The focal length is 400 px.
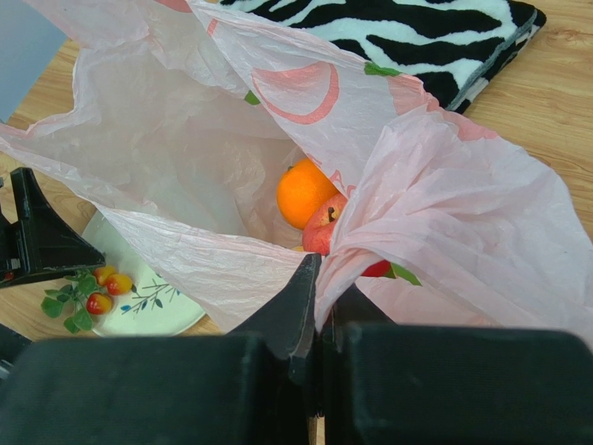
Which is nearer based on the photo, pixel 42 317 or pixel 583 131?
pixel 583 131

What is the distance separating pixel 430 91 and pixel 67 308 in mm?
476

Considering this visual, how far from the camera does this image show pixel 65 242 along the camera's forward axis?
16.25 inches

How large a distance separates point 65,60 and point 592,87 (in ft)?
2.488

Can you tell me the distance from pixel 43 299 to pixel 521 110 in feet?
1.980

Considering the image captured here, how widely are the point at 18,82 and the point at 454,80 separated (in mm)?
670

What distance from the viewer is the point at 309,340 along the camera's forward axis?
0.077 metres

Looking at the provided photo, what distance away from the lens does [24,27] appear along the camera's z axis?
26.04 inches

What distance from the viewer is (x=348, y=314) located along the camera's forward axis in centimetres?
8.9

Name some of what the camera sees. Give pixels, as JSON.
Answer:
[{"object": "red apple", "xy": [325, 227]}]

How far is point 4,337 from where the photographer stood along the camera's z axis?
1.652 feet

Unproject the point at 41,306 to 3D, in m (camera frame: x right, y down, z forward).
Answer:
(-0.308, 0.102, 0.498)

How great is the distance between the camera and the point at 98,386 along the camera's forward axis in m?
0.033

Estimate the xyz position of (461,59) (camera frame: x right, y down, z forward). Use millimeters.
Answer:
(184, -181, 428)

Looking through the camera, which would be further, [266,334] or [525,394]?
[266,334]

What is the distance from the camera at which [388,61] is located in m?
0.455

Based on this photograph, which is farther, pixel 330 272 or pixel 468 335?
pixel 330 272

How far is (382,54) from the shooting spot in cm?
45.7
